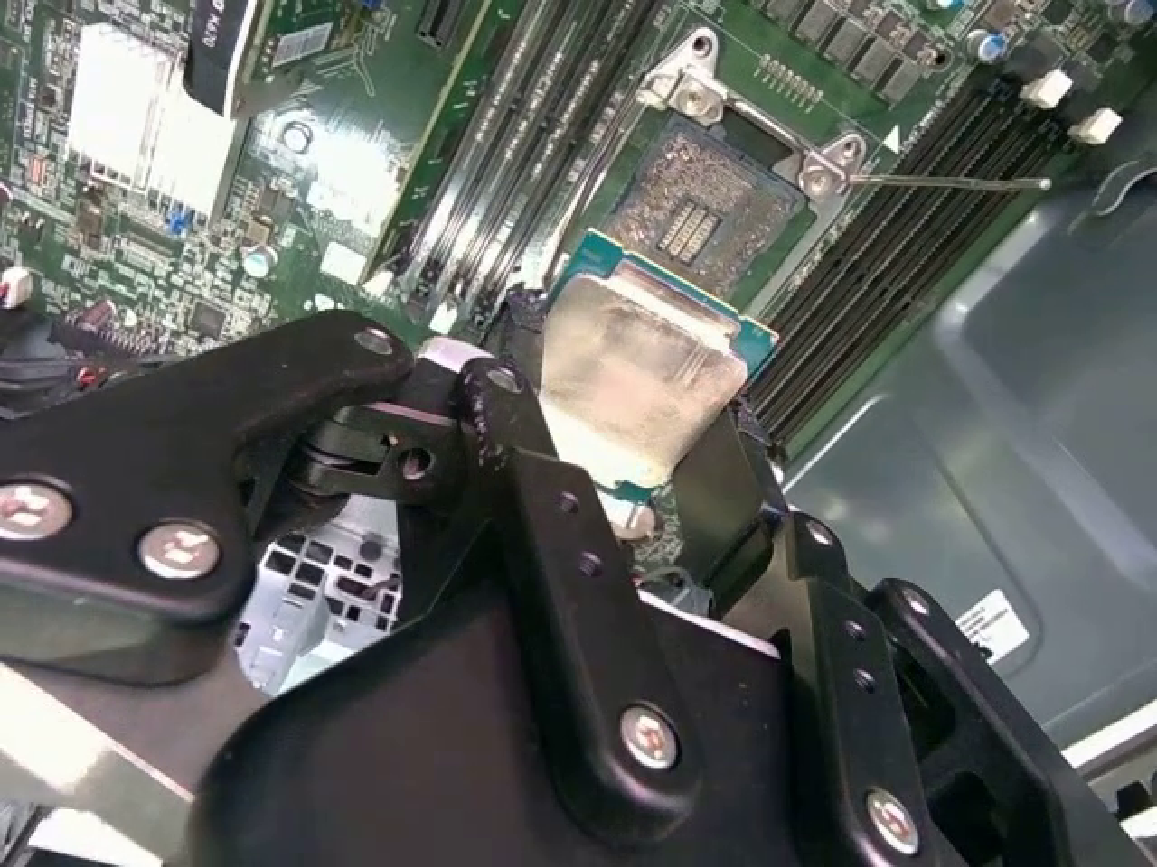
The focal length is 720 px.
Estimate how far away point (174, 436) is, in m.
0.07
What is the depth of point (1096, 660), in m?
0.15
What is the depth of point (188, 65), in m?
0.15
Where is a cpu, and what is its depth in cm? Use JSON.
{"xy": [642, 391], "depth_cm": 14.7}
